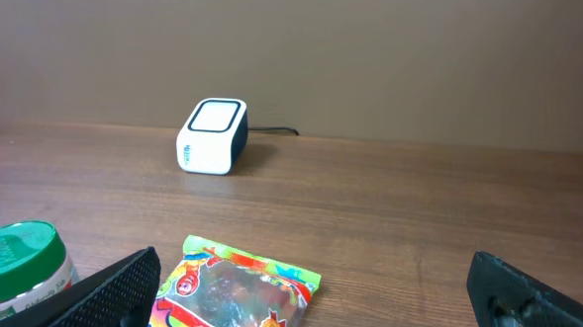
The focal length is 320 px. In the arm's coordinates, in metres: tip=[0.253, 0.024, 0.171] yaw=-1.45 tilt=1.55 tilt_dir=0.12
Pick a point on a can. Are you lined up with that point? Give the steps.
Can: at (38, 273)
Where the gripper would land if it went straight down: below the image
Gap right in the image ≈ -0.204 m
Gap up in the image ≈ 0.101 m
Image right, in the arm's axes = (cos(yaw), sin(yaw)) = (cos(-1.45), sin(-1.45)) = (0.121, -0.993)
Image up, in the arm's axes = (-sin(yaw), cos(yaw)) = (0.993, 0.121)
Move = gap right * image right + gap up * image up = -0.204 * (0.121, -0.993) + 0.101 * (0.993, 0.121) = (0.076, 0.215) m
Target = tip + move = (0.253, 0.024) + (0.076, 0.215) = (0.329, 0.239) m
Length of the move = sqrt(0.076^2 + 0.215^2) = 0.228 m
Lined up (within 0.02 m)? 0.228 >= 0.02, so no
